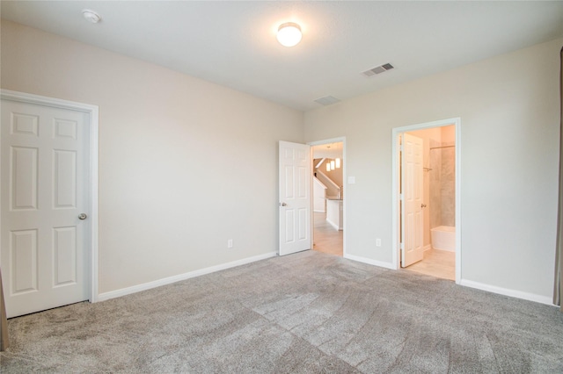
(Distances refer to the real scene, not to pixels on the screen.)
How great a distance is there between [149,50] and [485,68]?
3945mm

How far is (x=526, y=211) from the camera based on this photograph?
2729 mm

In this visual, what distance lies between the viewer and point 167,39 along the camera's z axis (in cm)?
256

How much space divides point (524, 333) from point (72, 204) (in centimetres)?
446

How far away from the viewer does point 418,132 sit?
4.56m

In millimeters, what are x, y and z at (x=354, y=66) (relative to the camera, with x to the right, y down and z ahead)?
(917, -1528, 3115)

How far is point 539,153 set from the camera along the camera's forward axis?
2658mm

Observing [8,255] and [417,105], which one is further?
[417,105]

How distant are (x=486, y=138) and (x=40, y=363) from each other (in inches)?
186

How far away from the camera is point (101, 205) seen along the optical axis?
2715 millimetres

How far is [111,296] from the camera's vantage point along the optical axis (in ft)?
9.01

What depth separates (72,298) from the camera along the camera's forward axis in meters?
2.62

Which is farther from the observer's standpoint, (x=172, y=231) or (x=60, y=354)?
(x=172, y=231)

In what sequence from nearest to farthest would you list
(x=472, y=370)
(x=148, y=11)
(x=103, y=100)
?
(x=472, y=370) < (x=148, y=11) < (x=103, y=100)

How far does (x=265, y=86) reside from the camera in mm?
3768

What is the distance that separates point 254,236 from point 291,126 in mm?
2230

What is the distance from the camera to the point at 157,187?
311 centimetres

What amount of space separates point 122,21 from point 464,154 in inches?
159

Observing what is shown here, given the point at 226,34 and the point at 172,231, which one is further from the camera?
the point at 172,231

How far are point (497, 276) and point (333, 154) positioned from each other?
6180mm

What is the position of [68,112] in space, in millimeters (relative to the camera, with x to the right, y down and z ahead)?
(-2258, -787, 2609)

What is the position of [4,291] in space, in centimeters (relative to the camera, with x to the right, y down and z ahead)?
(-257, 98, 229)

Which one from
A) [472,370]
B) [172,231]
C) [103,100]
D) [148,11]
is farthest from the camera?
[172,231]
